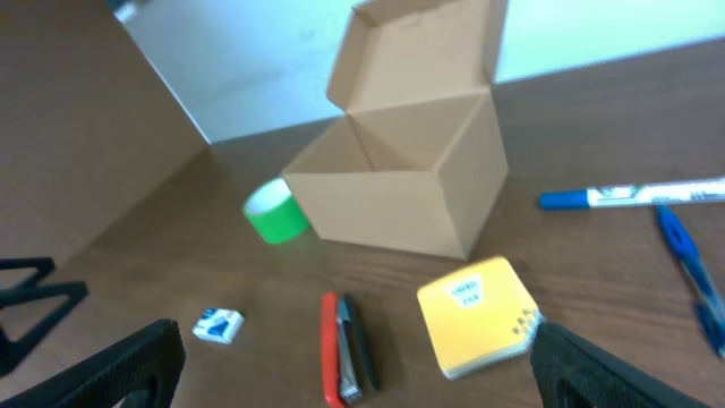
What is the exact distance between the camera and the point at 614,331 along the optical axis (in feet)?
0.778

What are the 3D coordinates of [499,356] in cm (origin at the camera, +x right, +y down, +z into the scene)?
(9.4, 10.3, 24.7)

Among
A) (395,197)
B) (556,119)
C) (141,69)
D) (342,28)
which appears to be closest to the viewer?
(395,197)

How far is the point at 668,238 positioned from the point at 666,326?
0.231 feet

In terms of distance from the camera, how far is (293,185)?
401 mm

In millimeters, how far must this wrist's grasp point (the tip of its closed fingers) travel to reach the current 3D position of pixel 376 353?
224

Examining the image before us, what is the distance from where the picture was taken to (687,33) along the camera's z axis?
451mm

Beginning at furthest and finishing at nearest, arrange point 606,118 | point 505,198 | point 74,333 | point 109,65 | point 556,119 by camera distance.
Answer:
point 109,65 → point 74,333 → point 556,119 → point 606,118 → point 505,198

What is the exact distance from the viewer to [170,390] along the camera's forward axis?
90mm

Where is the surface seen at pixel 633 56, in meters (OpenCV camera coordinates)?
(0.366, -0.196, 0.484)

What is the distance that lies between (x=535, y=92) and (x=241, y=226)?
48.0 cm

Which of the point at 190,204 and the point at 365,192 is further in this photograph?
the point at 190,204

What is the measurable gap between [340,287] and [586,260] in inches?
8.74

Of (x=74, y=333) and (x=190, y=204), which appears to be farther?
(x=190, y=204)

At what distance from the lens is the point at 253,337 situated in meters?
0.375

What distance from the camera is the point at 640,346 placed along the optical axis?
0.737 ft

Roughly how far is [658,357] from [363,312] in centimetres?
21.4

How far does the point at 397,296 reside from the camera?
338 millimetres

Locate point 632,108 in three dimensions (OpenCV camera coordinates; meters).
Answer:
(0.303, -0.105, 0.403)

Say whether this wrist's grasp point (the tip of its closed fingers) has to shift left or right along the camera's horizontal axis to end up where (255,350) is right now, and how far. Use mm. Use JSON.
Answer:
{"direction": "left", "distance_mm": 102}

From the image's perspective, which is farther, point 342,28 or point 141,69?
point 141,69

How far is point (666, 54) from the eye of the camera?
0.453m

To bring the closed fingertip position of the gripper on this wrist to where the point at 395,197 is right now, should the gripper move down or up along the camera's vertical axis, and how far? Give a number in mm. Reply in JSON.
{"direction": "up", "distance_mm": 40}

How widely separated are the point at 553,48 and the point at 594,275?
392mm

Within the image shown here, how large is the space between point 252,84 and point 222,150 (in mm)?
216

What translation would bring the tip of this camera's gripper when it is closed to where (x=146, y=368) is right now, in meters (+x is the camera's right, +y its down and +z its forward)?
(-0.046, 0.001, -0.016)

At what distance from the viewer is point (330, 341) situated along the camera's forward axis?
0.303 metres
